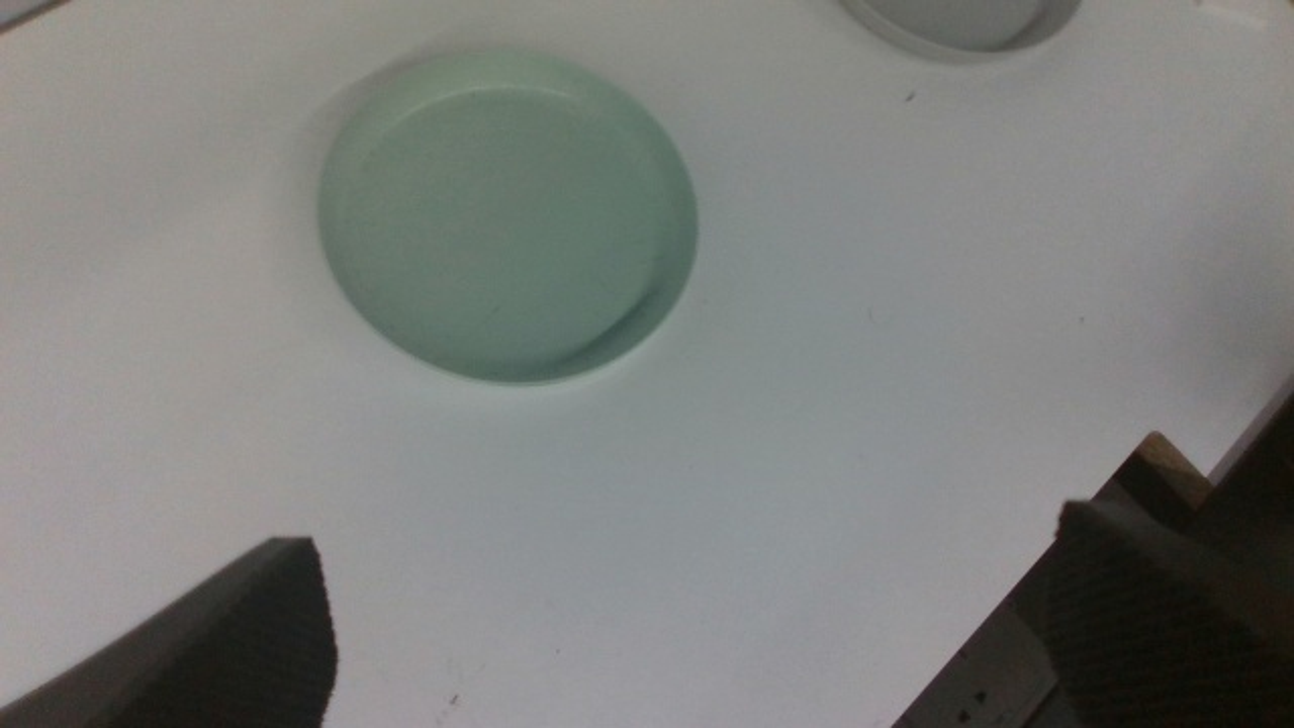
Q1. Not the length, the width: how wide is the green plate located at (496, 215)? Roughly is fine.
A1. ~0.19 metres

